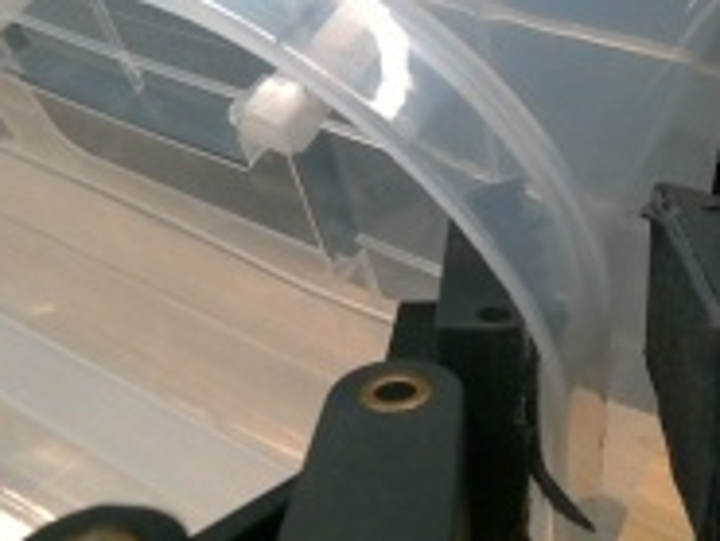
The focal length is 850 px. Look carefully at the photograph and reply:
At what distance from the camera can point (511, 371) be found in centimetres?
8.1

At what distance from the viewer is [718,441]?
75mm

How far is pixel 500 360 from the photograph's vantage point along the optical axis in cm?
8.1

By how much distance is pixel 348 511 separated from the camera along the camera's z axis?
0.062 m

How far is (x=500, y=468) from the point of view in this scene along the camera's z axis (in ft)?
0.271

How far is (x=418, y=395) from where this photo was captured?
7.4 centimetres

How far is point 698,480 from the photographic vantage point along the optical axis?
79 mm
